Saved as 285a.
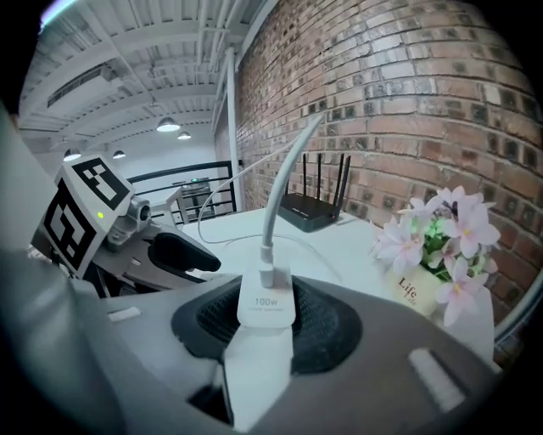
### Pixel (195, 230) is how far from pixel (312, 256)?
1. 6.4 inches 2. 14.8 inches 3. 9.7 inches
2.

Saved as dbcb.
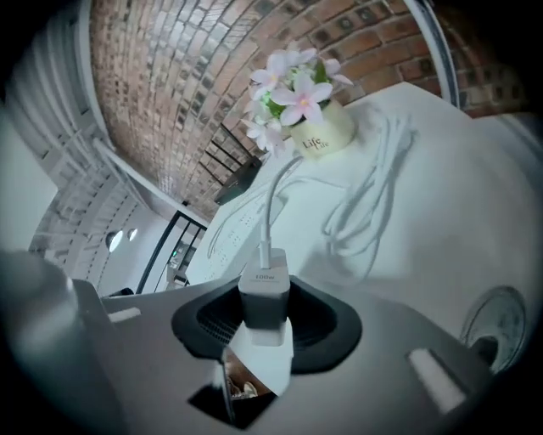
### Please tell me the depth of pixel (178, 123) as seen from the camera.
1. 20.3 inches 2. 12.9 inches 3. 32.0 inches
1.

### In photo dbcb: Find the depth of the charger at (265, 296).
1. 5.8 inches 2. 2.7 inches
2.

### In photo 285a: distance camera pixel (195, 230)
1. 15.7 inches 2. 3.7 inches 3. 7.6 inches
1.

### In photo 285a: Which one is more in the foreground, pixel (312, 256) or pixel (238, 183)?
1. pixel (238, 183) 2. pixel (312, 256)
2.

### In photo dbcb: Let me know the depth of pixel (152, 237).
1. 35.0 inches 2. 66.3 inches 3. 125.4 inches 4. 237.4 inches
3.

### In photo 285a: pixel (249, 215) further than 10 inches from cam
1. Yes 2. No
1.

